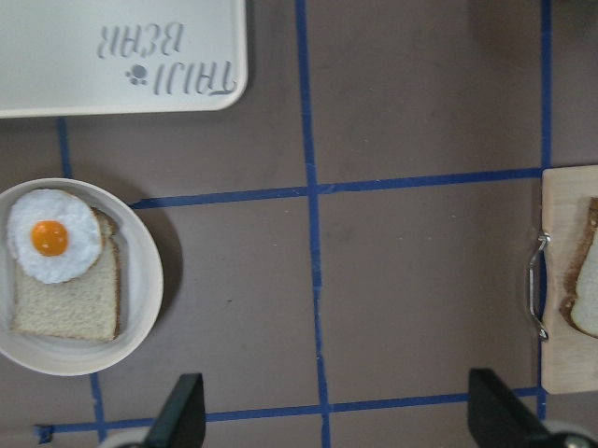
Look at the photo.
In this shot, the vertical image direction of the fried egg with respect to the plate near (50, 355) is up.
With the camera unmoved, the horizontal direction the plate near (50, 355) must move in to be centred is right.
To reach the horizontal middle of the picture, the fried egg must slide right.
